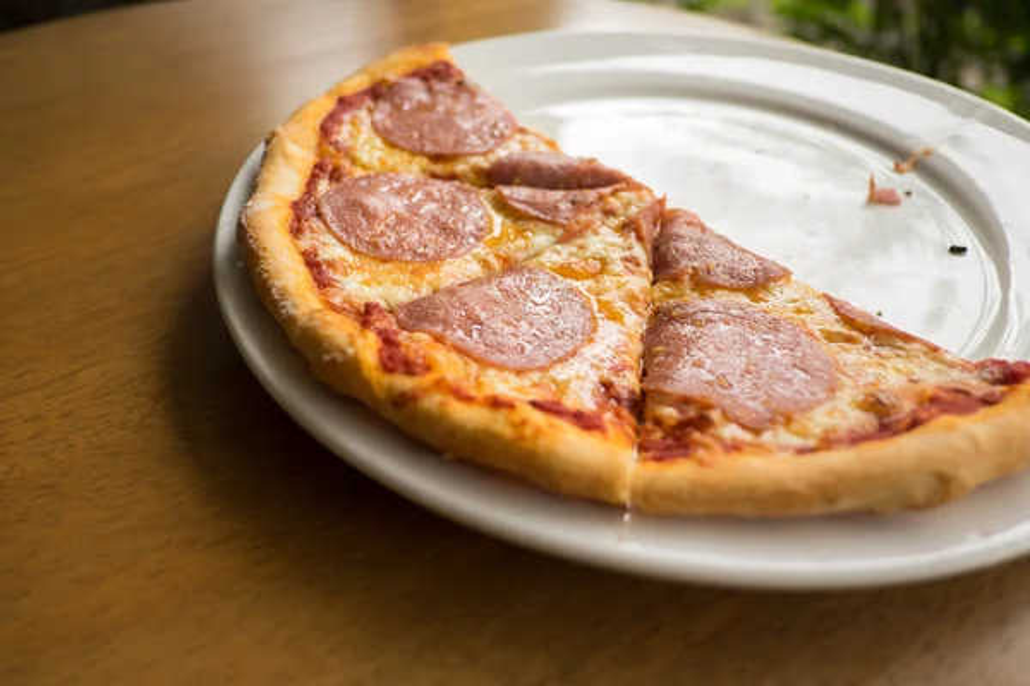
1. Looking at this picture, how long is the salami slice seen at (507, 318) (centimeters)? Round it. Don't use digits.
six centimetres
